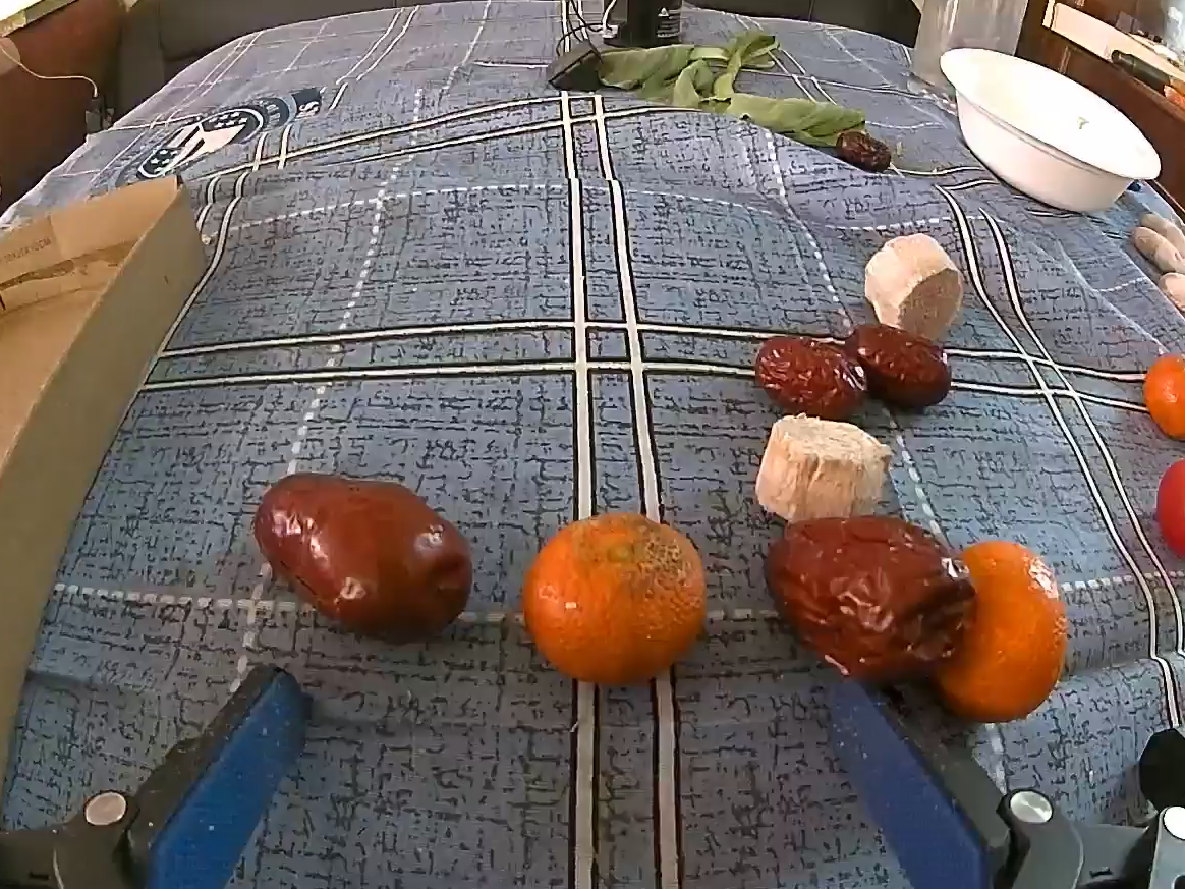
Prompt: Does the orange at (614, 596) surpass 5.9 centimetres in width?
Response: No

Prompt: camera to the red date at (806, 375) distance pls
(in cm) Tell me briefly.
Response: 15 centimetres, roughly.

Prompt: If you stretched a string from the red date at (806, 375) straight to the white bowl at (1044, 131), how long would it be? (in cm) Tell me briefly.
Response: I'd say 35 centimetres.

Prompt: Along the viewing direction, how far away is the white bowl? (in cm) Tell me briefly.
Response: I'd say 27 centimetres.

